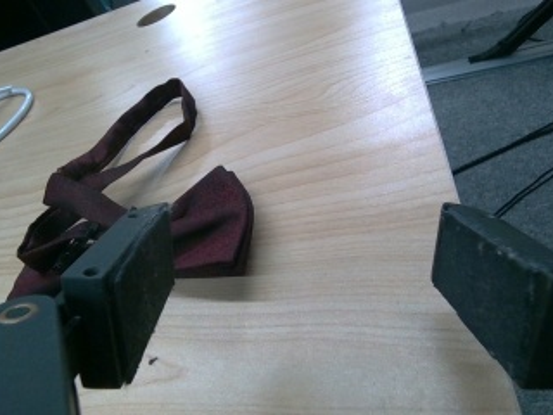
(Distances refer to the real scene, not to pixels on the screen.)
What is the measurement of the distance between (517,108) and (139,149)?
3.692 ft

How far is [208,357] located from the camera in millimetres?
135

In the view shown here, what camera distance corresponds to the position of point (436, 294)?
12.4 cm

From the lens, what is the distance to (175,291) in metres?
0.158

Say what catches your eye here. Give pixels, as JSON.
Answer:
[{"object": "bow tie", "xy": [206, 222]}]

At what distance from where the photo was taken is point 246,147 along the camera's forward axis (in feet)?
0.676

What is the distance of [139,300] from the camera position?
0.254 ft

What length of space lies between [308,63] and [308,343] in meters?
0.182

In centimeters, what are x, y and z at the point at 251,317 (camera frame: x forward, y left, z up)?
(14.0, 0.9, -4.1)

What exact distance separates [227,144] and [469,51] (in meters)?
1.361

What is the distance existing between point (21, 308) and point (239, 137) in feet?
0.535

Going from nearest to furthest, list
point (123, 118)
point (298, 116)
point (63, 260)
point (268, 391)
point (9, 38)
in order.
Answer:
point (268, 391)
point (63, 260)
point (298, 116)
point (123, 118)
point (9, 38)

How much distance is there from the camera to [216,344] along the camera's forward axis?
0.137 metres

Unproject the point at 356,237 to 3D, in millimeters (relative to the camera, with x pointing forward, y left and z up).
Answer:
(147, -31, -12)

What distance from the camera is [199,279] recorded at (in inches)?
6.23

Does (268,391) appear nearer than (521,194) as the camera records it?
Yes

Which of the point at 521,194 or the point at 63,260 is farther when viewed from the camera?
the point at 521,194

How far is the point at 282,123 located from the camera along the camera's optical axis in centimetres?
21.0
